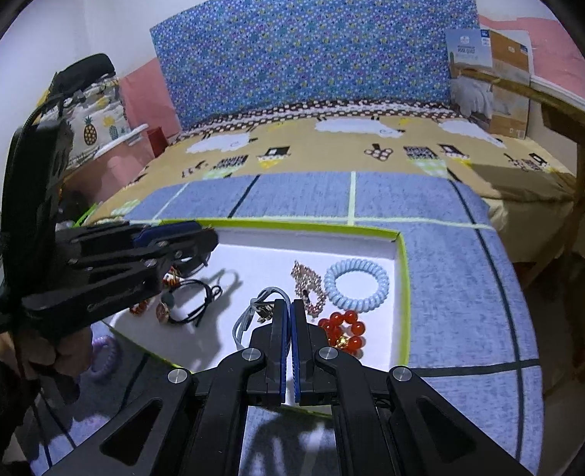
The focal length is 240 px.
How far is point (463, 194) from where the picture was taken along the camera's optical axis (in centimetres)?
26.8

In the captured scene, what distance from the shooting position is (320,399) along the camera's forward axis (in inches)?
2.51

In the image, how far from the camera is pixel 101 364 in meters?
0.15

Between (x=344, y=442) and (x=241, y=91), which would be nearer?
(x=344, y=442)

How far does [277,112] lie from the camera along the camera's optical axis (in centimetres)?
114.8

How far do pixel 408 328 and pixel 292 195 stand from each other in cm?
23.7

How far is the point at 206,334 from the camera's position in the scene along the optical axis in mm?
176

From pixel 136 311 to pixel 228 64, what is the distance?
4.534 ft

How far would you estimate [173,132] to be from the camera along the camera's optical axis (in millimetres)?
1331

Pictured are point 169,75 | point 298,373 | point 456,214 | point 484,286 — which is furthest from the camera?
point 169,75

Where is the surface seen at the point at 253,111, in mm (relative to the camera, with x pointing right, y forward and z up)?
(-224, 1238, 744)

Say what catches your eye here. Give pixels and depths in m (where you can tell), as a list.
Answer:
- pendant (189, 301): 0.207 m
- lilac coil tie (105, 358)
- blue dotted headboard (306, 46): 0.953 m
- red bead bracelet (343, 327)
- pale blue coil hair tie (356, 285)
- sheep-patterned bedspread (326, 150): 0.637 m

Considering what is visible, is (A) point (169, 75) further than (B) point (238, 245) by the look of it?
Yes

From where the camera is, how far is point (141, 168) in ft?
3.24

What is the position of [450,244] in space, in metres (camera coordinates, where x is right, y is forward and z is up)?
(0.166, 0.207, -0.005)

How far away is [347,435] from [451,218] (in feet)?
0.89

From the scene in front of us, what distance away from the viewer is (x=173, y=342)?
0.17 meters

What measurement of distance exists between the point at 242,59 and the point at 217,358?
55.76 inches
